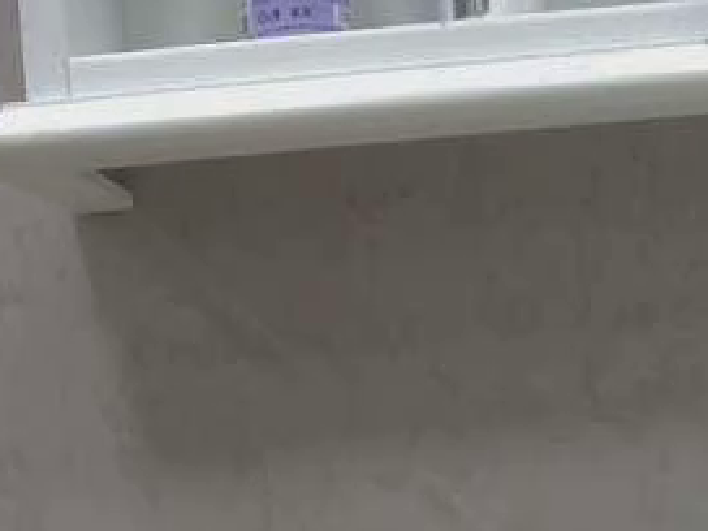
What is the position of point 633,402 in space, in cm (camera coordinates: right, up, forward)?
(13.3, -6.5, 47.8)

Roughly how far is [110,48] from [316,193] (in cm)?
11.3

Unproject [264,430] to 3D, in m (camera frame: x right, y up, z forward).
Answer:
(-0.043, -0.080, 0.489)

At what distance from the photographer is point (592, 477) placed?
18.74 inches

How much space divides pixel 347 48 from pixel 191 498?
0.23 m

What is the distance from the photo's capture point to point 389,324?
0.49m

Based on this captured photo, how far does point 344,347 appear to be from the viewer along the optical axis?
1.609 feet

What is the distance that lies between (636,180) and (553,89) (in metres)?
0.13

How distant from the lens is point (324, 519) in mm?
483

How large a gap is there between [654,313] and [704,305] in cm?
2.4

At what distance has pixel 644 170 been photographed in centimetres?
48.9

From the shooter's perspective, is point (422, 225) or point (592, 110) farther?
point (422, 225)

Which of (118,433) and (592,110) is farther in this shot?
(118,433)

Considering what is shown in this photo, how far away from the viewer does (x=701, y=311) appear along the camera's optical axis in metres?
0.48

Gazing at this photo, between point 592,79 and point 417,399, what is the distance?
0.584ft

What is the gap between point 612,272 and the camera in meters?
0.48

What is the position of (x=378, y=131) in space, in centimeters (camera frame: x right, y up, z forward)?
(0.9, 5.0, 39.3)

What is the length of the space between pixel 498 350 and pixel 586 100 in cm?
14.5

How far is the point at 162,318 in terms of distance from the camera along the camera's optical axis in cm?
49.8

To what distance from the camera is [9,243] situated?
0.51 meters
